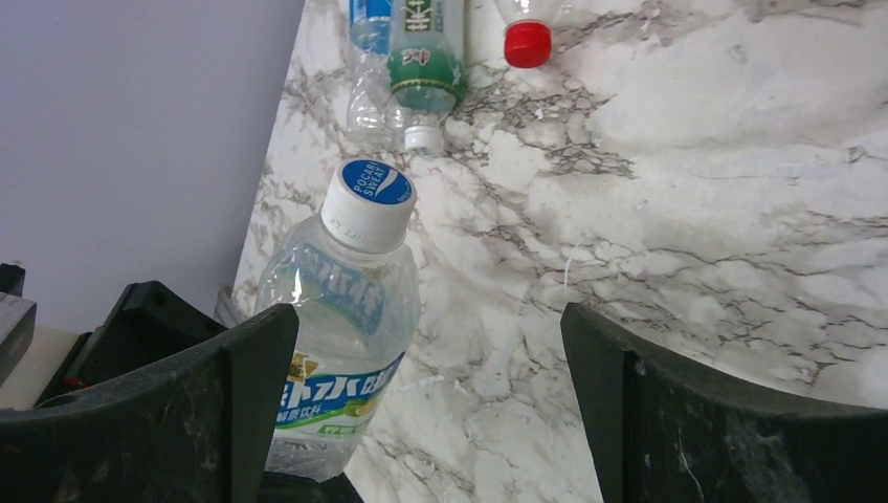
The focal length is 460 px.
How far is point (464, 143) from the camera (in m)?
0.388
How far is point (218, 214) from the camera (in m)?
0.706
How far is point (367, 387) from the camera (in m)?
0.185
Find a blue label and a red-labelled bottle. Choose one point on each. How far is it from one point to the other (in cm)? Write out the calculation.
Blue label: at (377, 182), depth ≈ 16.2 cm
Red-labelled bottle: at (534, 25), depth ≈ 29.5 cm
Offset across the image ≈ 14.9 cm
Depth offset = 29.5 − 16.2 = 13.3 cm
Distance = √(offset across the image² + depth offset²) = √(14.9² + 13.3²) = 20.0 cm
